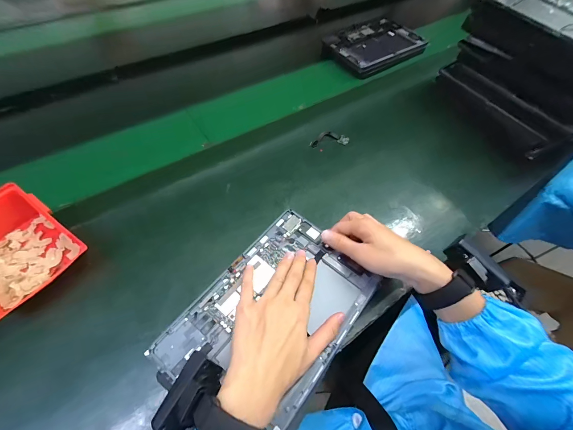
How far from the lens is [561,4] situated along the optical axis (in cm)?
50.7

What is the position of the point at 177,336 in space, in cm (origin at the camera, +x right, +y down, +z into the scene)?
(-12.8, 14.2, 32.5)

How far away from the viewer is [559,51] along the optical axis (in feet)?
1.43

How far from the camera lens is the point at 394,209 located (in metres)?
0.48

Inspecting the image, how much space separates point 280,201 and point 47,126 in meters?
0.60

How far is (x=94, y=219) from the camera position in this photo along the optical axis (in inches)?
16.75

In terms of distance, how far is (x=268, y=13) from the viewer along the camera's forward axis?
4.497ft

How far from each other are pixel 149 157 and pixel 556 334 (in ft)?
4.61

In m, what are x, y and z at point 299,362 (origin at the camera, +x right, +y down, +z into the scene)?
(0.013, 0.156, 0.294)

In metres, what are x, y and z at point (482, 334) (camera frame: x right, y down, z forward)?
(0.213, 0.129, 0.302)

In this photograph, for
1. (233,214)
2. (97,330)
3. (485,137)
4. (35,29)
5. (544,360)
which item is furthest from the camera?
(35,29)

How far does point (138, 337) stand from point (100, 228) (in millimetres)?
179

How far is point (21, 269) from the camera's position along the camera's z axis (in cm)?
36.8

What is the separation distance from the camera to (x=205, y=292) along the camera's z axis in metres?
0.36

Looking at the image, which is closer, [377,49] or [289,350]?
[289,350]

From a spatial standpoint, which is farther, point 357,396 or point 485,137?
point 485,137

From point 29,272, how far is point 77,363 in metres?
0.14

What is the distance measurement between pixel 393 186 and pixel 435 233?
0.355 ft

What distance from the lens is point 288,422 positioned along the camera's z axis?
292mm

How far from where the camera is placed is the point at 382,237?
0.36m

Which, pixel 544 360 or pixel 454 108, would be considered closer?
pixel 544 360

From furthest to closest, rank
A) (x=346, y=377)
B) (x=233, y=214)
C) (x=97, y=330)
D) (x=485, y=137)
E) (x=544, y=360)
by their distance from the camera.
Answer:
(x=485, y=137) > (x=346, y=377) > (x=233, y=214) > (x=97, y=330) > (x=544, y=360)

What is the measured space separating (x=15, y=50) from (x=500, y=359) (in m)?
1.51
